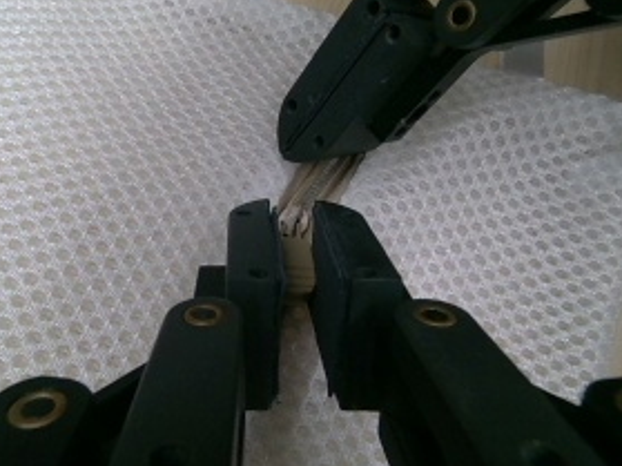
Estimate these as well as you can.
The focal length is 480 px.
How far is the zipper @ [297, 237] from me, looking through this camera?
[A] 4 inches [B] 6 inches
=> A
How far apart, point to point, are the zipper @ [297, 237] and the point at [94, 204]? Measure in inches. No need to be exact.
=> 2 inches
Farther one, the point at [94, 204] or the point at [458, 440]?
[A] the point at [458, 440] [B] the point at [94, 204]
=> B
